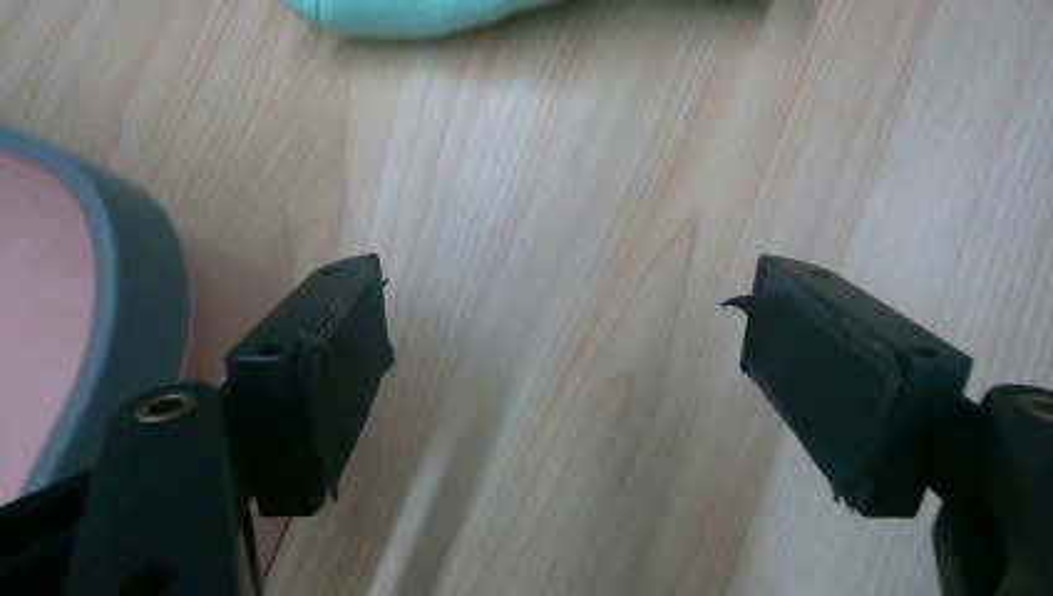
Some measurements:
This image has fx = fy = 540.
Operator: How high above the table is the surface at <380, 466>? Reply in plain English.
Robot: Measured up from the table, the surface at <380, 466> is at 0.0 centimeters.
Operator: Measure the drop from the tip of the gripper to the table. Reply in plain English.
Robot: To bring its tips level with the table, the hand must descend 4.7 centimeters.
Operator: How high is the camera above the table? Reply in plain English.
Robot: The camera is 15.8 centimeters above the table.
